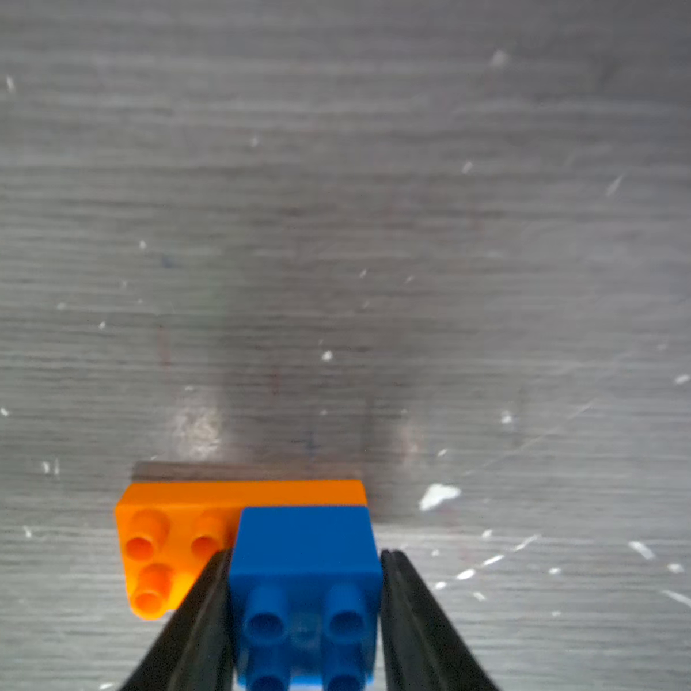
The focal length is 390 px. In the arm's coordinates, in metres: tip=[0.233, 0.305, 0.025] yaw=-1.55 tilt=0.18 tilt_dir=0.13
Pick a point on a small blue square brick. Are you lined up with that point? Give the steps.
Small blue square brick: at (304, 567)
Going straight down, the gripper lands at: (324, 568)
Error right in the picture: about -0.005 m
Error up in the picture: about 0.010 m
Picture right, in the arm's axes = (cos(yaw), sin(yaw)) = (cos(-1.55), sin(-1.55)) = (0.021, -1.000)
Picture up, in the arm's axes = (-sin(yaw), cos(yaw)) = (1.000, 0.021)
Move = error right * picture right + error up * picture up = -0.005 * (0.021, -1.000) + 0.010 * (1.000, 0.021) = (0.010, 0.005) m
Goal = tip + move = (0.233, 0.305) + (0.010, 0.005) = (0.243, 0.310) m
Length of the move = sqrt(0.010^2 + 0.005^2) = 0.011 m
Lined up (within 0.02 m)? 0.011 < 0.02, so yes
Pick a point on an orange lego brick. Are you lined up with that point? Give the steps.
Orange lego brick: at (177, 519)
Going straight down, the gripper lands at: (324, 568)
Error right in the picture: about -0.038 m
Error up in the picture: about 0.009 m
Picture right, in the arm's axes = (cos(yaw), sin(yaw)) = (cos(-1.55), sin(-1.55)) = (0.021, -1.000)
Picture up, in the arm's axes = (-sin(yaw), cos(yaw)) = (1.000, 0.021)
Move = error right * picture right + error up * picture up = -0.038 * (0.021, -1.000) + 0.009 * (1.000, 0.021) = (0.008, 0.038) m
Goal = tip + move = (0.233, 0.305) + (0.008, 0.038) = (0.241, 0.343) m
Length of the move = sqrt(0.008^2 + 0.038^2) = 0.039 m
Lined up (within 0.02 m)? 0.039 >= 0.02, so no
